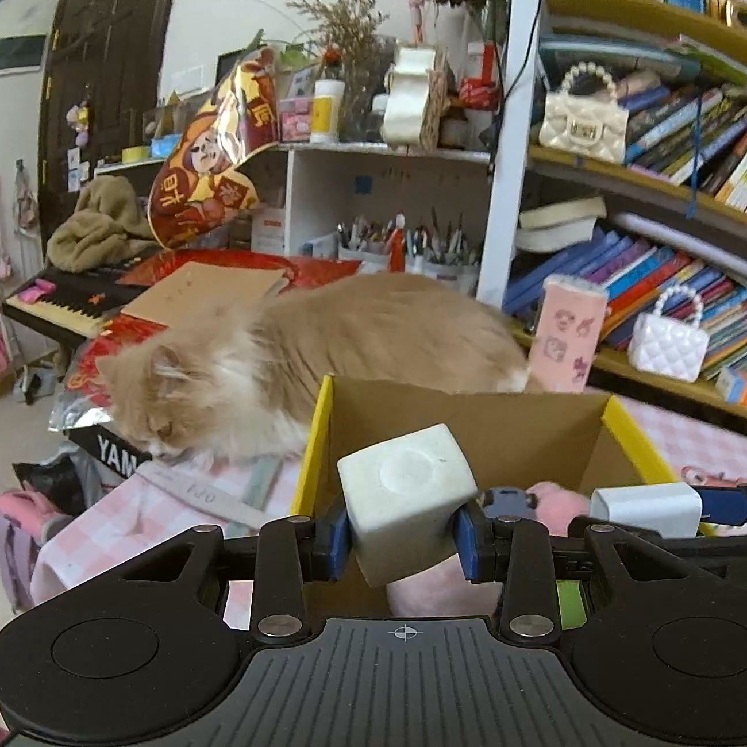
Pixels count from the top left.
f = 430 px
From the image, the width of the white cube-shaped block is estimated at 4 cm.
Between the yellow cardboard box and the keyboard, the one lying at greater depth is the keyboard.
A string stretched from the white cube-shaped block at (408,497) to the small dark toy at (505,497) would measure 21 cm.
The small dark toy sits 31 cm from the camera.
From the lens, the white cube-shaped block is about 12 cm away.
